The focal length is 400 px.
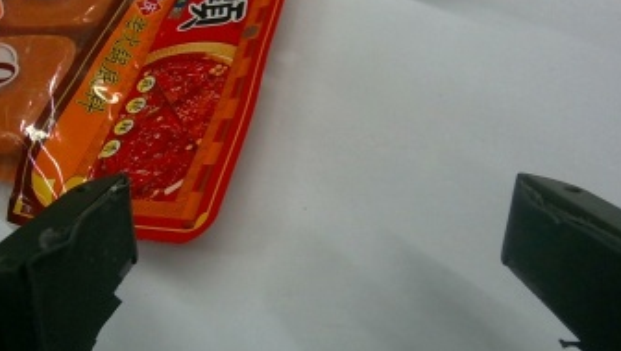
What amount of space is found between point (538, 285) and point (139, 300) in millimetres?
117

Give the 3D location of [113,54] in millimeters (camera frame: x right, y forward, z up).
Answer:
(-87, 171, 54)

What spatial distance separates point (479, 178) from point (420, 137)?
0.086 ft

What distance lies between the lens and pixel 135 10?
0.184 metres

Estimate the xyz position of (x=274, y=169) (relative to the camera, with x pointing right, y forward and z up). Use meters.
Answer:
(-0.014, 0.156, 0.003)

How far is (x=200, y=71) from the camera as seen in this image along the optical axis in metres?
0.162

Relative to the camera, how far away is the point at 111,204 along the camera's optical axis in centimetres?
7.6

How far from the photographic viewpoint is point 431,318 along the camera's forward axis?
12.6cm

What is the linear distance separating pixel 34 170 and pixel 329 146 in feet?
0.377

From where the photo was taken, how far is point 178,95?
15.9 cm

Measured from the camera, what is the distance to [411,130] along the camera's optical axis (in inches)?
6.34

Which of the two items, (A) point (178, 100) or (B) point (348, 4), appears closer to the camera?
(A) point (178, 100)

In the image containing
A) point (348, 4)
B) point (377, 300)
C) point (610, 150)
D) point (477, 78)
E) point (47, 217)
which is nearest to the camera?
point (47, 217)

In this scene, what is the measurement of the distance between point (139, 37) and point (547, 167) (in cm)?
17.5

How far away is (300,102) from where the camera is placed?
0.565 ft

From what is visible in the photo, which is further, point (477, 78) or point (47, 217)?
point (477, 78)

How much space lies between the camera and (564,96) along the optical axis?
16.3 centimetres

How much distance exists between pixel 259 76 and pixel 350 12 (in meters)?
0.071

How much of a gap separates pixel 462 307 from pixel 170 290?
0.309 ft

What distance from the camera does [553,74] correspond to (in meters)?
0.170

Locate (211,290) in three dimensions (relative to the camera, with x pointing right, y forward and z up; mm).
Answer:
(-33, 134, -39)

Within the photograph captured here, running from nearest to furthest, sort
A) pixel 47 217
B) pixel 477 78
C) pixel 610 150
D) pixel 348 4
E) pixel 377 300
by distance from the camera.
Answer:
pixel 47 217 → pixel 377 300 → pixel 610 150 → pixel 477 78 → pixel 348 4

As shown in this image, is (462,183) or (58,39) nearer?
(462,183)
